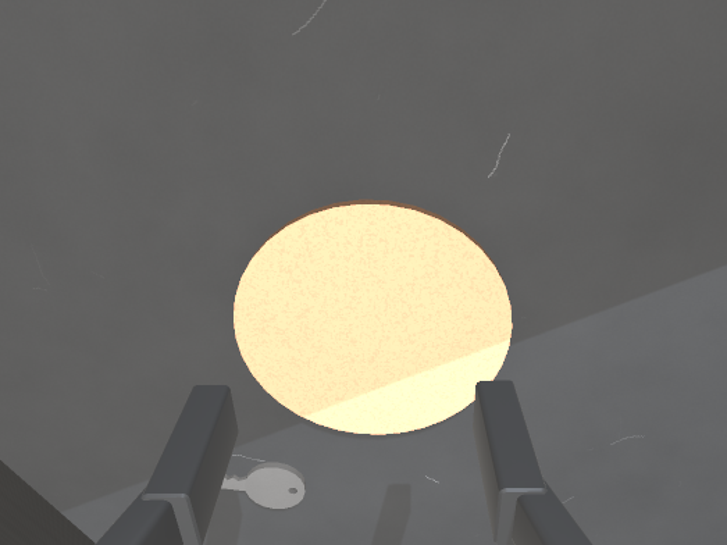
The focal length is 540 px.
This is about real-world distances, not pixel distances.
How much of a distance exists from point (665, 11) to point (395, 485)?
0.677 feet

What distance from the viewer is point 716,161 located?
164mm

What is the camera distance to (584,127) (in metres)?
0.161

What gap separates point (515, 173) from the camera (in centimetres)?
17.0

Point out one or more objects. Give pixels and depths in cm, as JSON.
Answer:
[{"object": "coaster", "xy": [373, 317], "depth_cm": 19.6}, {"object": "key", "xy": [270, 485], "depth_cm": 24.4}]

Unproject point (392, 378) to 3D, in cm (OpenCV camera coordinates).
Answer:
(1.1, 4.1, 20.9)

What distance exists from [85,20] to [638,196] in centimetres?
17.6

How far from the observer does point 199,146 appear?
6.79 inches

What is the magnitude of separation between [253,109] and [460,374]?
0.120 m

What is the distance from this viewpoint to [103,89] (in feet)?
0.544

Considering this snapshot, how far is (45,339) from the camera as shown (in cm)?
21.5

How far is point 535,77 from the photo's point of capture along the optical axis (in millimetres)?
155

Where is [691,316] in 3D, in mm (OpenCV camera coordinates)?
(119, 16, 192)

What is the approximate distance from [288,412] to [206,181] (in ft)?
0.331

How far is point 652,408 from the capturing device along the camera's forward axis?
0.701 feet
